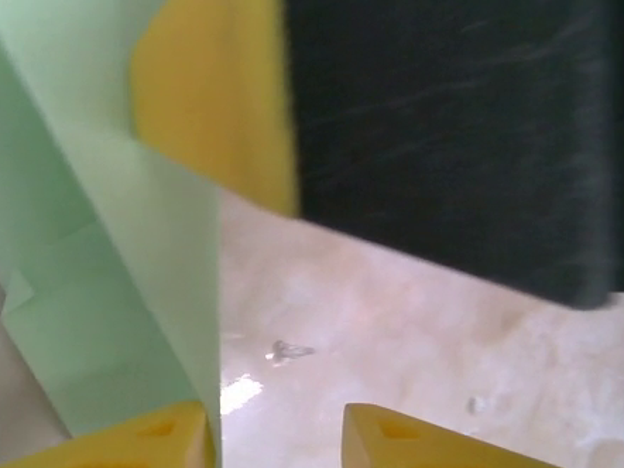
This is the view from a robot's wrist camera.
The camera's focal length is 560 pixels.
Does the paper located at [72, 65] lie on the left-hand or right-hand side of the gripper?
left
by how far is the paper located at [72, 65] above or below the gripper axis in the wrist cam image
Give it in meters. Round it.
up: 0.05
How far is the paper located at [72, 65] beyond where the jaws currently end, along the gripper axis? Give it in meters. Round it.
0.03
